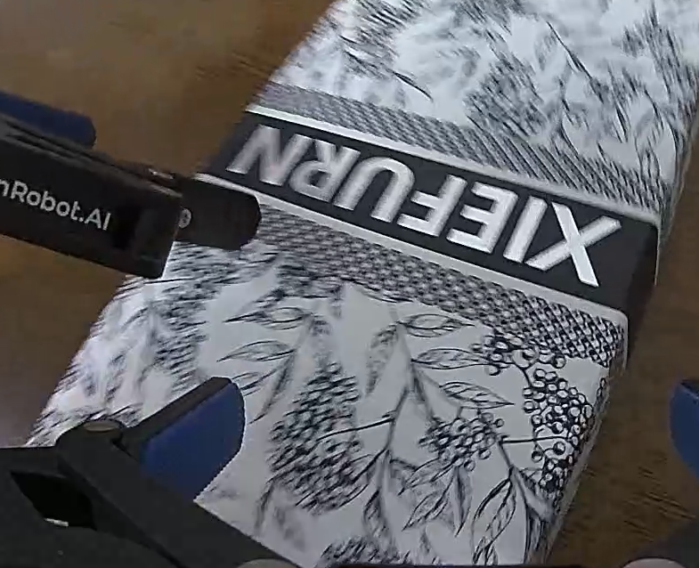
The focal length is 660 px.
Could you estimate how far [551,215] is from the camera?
181mm

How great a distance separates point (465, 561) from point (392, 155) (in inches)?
4.94

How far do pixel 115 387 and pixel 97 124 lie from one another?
0.186 metres

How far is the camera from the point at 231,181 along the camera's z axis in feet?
0.730

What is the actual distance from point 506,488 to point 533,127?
0.369 ft

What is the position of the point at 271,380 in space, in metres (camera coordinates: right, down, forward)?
(-0.022, 0.027, 0.181)

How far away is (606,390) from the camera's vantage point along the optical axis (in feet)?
0.520

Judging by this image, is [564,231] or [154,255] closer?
[154,255]

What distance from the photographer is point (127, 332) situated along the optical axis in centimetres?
20.3

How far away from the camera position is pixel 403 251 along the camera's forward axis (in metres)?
0.190

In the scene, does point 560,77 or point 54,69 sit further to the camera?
point 54,69

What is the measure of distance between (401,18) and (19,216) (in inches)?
7.13

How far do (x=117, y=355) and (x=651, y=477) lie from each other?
0.164m

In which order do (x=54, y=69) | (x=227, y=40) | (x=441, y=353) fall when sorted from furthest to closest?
(x=54, y=69) → (x=227, y=40) → (x=441, y=353)

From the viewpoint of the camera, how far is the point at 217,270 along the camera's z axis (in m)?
0.206

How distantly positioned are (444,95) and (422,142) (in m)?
0.022

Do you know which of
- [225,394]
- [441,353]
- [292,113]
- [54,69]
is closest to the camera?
[225,394]

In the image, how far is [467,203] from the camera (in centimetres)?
19.2

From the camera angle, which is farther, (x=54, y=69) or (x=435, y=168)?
(x=54, y=69)

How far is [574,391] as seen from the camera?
6.12 inches

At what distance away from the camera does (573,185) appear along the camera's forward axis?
0.605 feet

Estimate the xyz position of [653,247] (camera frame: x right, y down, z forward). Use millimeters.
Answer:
(85, -9, 172)

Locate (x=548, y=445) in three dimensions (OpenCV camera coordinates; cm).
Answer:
(4.7, 4.0, 15.1)
